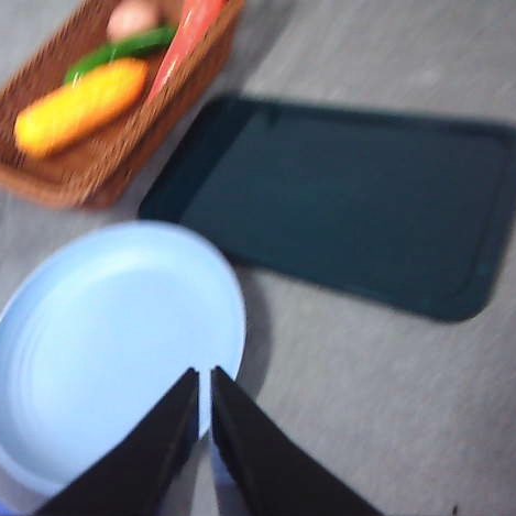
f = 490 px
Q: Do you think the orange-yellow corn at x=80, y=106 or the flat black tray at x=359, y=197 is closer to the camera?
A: the flat black tray
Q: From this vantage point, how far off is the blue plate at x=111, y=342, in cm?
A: approximately 36.9 centimeters
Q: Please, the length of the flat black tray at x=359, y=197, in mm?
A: approximately 267 millimeters
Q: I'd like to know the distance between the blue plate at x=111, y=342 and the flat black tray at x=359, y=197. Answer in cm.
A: approximately 20.9 centimeters
